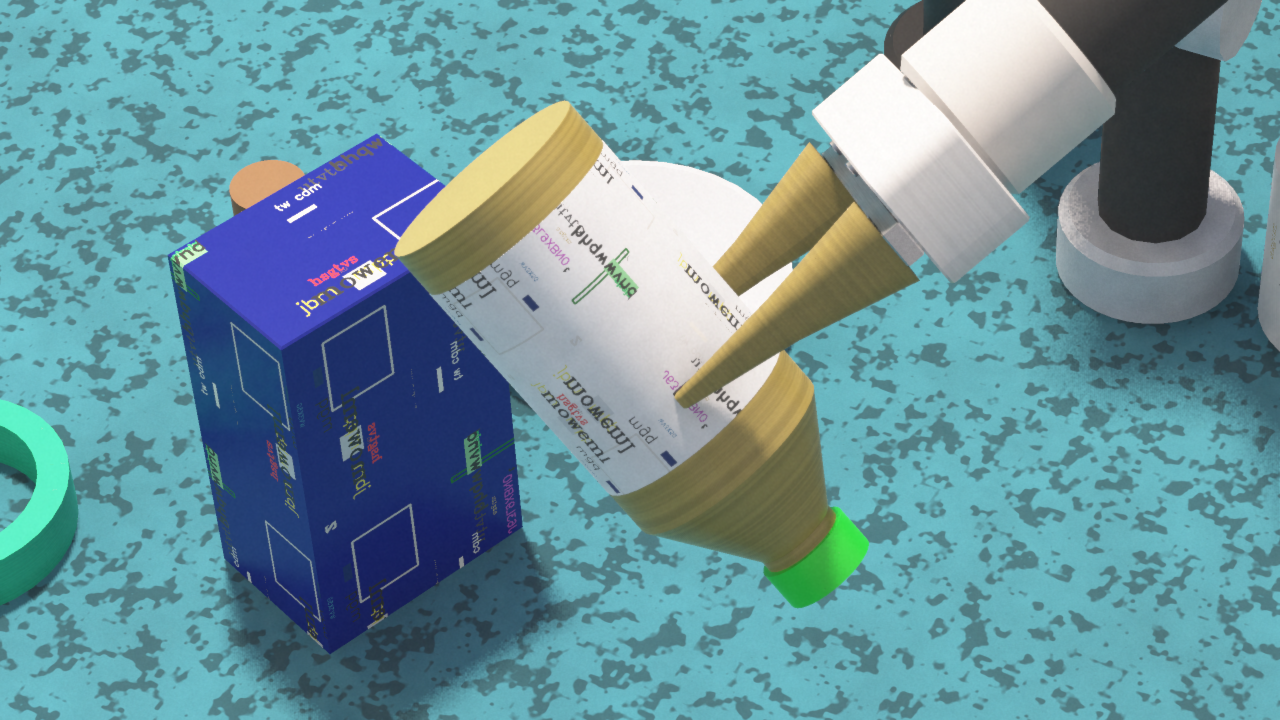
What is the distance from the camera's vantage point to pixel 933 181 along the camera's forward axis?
948mm

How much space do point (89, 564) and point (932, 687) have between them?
341mm

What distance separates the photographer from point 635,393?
98.5 cm

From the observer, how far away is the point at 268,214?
4.226 feet

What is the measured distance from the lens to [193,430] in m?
1.45

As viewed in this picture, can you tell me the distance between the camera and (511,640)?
1.35m

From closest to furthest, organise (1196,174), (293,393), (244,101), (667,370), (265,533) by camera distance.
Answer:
(667,370), (293,393), (265,533), (1196,174), (244,101)

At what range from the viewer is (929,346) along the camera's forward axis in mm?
1462

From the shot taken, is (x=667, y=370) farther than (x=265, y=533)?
No

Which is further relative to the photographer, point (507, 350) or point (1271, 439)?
point (1271, 439)

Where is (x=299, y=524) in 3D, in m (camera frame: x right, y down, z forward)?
(-0.128, 0.062, 1.309)

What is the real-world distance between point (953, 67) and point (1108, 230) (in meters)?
0.48

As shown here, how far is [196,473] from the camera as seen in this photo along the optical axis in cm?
142.7

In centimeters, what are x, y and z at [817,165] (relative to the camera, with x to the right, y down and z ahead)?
(5.3, -5.8, 104.6)

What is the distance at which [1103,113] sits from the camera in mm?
994

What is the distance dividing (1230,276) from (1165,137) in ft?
0.28

